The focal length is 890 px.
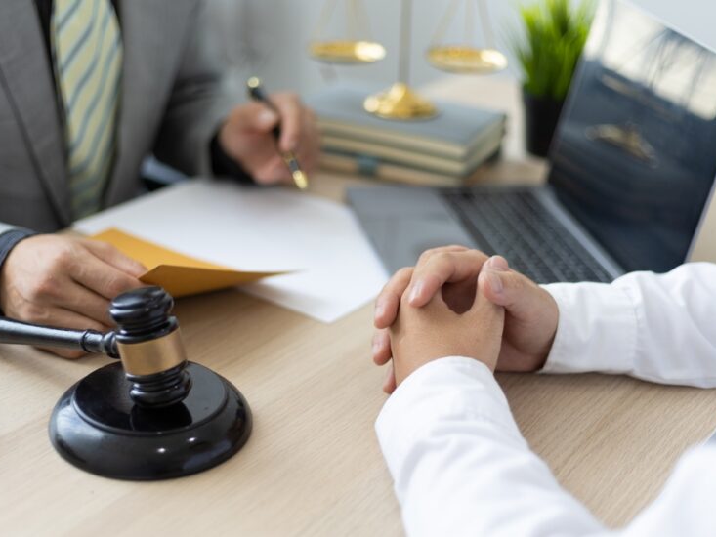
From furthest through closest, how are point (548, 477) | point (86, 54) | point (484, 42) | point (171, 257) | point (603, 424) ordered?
point (484, 42) → point (86, 54) → point (171, 257) → point (603, 424) → point (548, 477)

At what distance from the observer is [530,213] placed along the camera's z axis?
1.29m

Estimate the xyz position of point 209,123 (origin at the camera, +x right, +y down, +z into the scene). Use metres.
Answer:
(-0.24, -0.24, 1.45)

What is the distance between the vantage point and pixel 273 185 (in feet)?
4.49

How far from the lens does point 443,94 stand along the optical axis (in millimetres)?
1802

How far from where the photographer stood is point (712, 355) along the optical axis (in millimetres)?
867

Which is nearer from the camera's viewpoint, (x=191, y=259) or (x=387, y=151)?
(x=191, y=259)

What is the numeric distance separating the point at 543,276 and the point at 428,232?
190mm

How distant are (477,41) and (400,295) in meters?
1.79

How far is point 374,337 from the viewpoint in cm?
86

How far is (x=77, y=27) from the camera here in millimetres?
1264

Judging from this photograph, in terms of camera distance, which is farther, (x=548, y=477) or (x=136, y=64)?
(x=136, y=64)

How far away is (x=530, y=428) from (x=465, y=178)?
0.69 metres

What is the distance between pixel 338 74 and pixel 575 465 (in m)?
2.48

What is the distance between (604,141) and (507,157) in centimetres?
33

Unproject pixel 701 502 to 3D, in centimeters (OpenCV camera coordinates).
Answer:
(19, 13, 49)

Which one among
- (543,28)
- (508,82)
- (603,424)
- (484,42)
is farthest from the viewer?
(484,42)

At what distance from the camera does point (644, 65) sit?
1.14 meters

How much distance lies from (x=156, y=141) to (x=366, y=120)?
15.6 inches

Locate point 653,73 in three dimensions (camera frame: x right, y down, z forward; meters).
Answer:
(0.37, -0.24, 1.12)

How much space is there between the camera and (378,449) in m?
0.74

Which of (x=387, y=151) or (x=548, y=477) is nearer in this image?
(x=548, y=477)

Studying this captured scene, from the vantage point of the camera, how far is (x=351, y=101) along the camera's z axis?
59.7 inches
